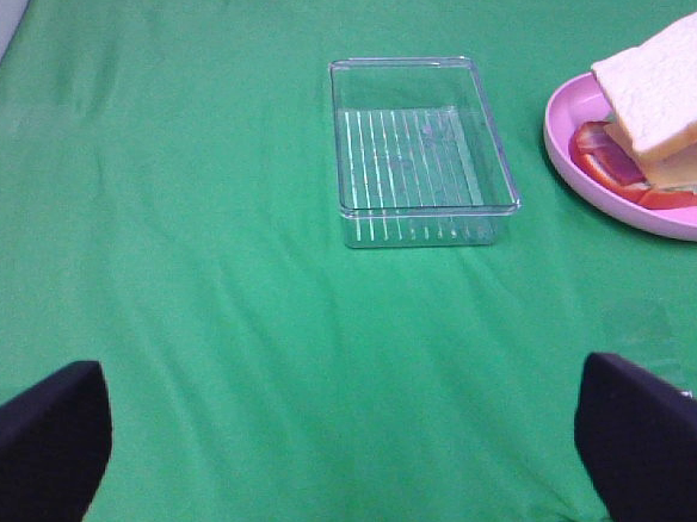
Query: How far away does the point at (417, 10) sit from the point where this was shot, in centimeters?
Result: 68.8 cm
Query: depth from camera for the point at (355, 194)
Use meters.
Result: 0.497 m
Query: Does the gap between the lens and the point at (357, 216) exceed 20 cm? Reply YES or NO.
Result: YES
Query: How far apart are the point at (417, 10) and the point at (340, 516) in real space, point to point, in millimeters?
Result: 567 mm
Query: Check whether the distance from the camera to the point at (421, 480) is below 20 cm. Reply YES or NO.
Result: NO
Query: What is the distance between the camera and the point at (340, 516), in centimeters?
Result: 34.1 cm
